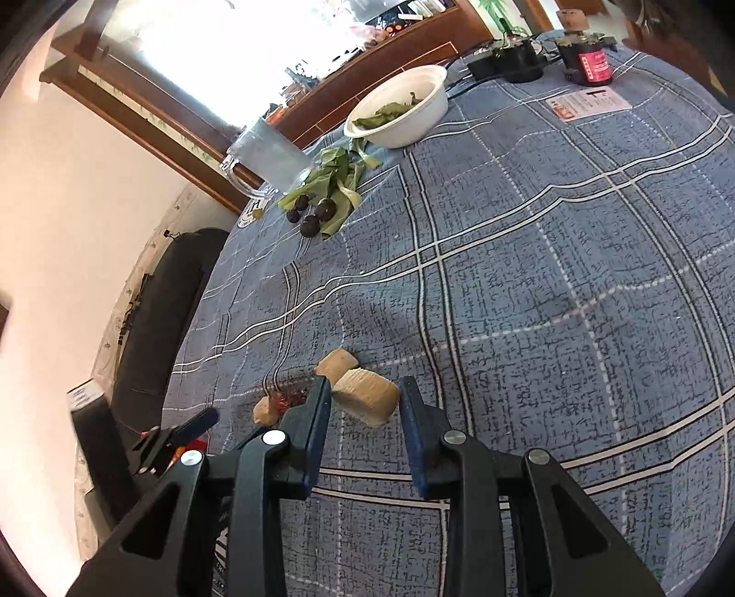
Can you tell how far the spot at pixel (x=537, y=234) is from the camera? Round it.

Roughly 6 in.

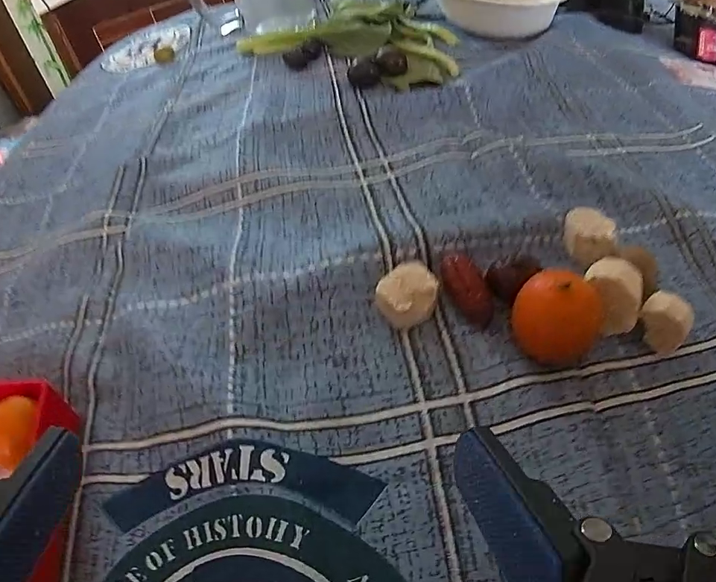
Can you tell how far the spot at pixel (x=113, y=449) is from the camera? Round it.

Roughly 6 in.

